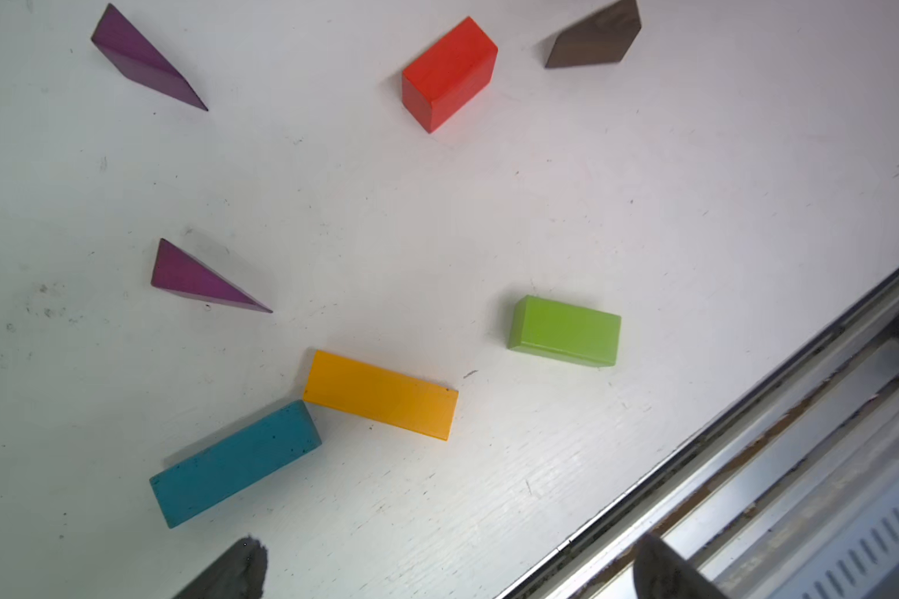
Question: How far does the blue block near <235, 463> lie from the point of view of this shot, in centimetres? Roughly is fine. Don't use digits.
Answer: twenty-two centimetres

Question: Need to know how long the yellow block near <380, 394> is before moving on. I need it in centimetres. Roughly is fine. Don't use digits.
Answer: nine centimetres

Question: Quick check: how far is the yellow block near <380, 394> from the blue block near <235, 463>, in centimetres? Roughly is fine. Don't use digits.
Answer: nine centimetres

